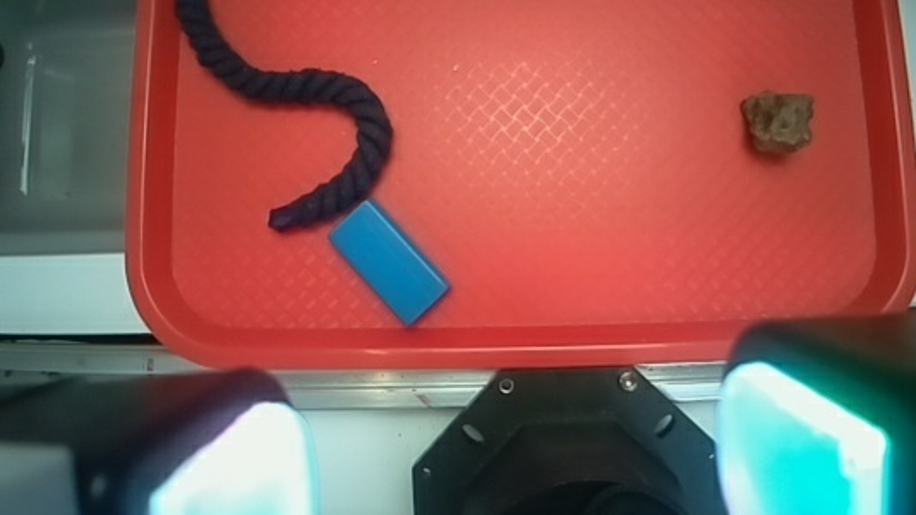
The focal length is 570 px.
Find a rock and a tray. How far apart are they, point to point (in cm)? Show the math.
Rock: at (781, 121), depth ≈ 28.3 cm
Tray: at (515, 335), depth ≈ 28.8 cm
Difference across the image ≈ 17.3 cm
Depth difference = 28.8 - 28.3 = 0.5 cm
Total distance = sqrt(difference across the image^2 + depth difference^2) = sqrt(17.3^2 + 0.5^2) = 17.3 cm
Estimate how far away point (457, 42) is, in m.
0.307
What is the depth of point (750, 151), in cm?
30.5
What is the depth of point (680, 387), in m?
0.291
